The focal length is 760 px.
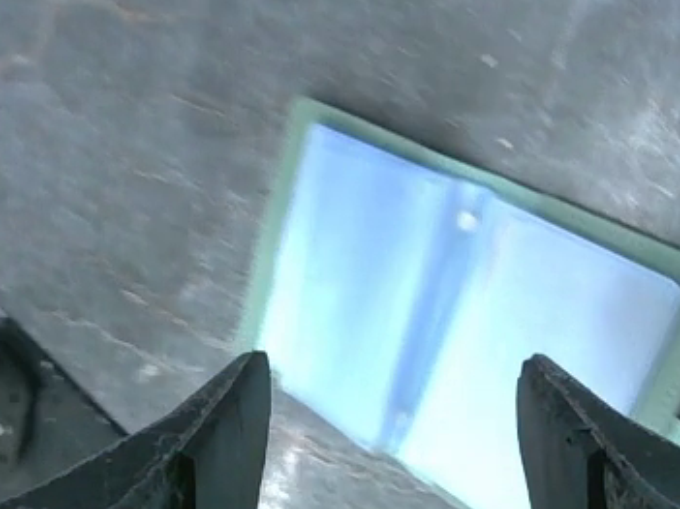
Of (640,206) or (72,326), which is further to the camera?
(72,326)

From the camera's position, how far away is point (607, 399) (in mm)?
206

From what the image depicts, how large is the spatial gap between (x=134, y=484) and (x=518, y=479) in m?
0.167

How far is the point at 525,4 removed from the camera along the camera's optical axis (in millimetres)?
222

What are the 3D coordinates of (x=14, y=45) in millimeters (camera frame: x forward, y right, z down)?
(409, -167, -108)

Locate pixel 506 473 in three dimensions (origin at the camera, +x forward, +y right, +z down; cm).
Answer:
(22.9, 5.2, 6.8)

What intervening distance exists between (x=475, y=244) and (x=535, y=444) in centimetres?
10.8

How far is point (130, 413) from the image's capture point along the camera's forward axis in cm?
36.2

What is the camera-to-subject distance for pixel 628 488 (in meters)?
0.079

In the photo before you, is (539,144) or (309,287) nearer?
(539,144)

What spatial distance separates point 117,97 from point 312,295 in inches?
5.75

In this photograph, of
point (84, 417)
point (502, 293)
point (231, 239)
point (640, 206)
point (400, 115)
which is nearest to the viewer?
point (640, 206)

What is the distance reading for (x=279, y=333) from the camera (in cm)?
29.4

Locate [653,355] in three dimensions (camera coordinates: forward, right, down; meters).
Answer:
(0.199, 0.086, 0.027)

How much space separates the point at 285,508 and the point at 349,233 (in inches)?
4.57

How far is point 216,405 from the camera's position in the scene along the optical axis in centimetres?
11.5

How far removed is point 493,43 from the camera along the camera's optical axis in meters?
0.230

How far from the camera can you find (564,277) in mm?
213

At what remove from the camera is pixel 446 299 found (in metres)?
0.235

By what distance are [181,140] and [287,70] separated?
66mm

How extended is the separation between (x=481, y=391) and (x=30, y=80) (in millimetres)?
294

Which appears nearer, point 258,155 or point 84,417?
point 258,155

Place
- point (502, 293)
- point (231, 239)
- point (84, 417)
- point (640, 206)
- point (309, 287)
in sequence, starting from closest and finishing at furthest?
point (640, 206), point (502, 293), point (309, 287), point (231, 239), point (84, 417)
